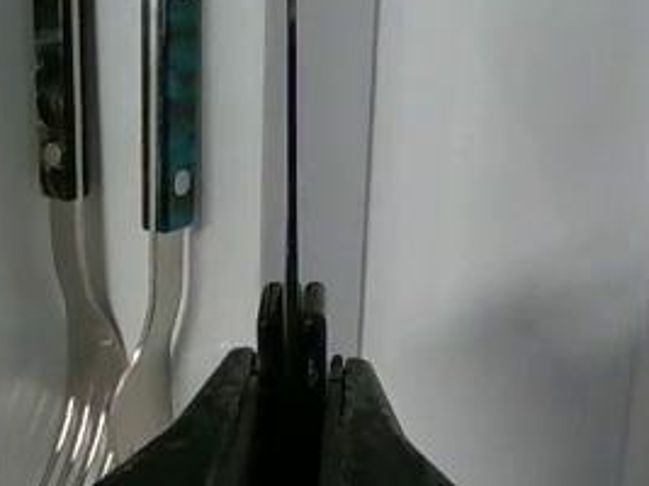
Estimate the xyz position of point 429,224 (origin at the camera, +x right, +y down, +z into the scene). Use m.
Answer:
(0.023, -0.004, 0.206)

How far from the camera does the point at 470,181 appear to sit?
0.651 feet

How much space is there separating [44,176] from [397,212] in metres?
0.10

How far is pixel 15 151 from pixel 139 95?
0.04 meters

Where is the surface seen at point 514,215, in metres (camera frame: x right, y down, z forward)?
(0.039, -0.006, 0.194)

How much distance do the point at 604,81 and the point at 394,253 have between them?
0.198 feet

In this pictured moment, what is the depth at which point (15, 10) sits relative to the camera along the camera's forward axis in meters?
0.24

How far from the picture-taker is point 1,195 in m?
0.26

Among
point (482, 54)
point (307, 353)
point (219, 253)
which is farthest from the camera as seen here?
point (219, 253)

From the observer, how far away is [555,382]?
7.75 inches

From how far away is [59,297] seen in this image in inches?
10.80

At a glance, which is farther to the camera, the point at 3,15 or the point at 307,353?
the point at 3,15

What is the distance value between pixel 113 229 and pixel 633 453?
0.481ft

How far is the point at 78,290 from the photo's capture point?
0.27m

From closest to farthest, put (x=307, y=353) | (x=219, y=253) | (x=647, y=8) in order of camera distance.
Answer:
(x=307, y=353) → (x=647, y=8) → (x=219, y=253)

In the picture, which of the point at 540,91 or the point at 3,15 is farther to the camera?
the point at 3,15

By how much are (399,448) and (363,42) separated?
0.12 meters

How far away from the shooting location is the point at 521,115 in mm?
189

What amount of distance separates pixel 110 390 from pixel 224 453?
182mm

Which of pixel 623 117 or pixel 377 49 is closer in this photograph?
pixel 623 117

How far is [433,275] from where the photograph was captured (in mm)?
209

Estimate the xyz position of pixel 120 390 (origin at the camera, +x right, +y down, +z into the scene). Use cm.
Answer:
(-5.7, 4.1, 26.7)

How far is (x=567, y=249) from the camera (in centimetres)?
18.9
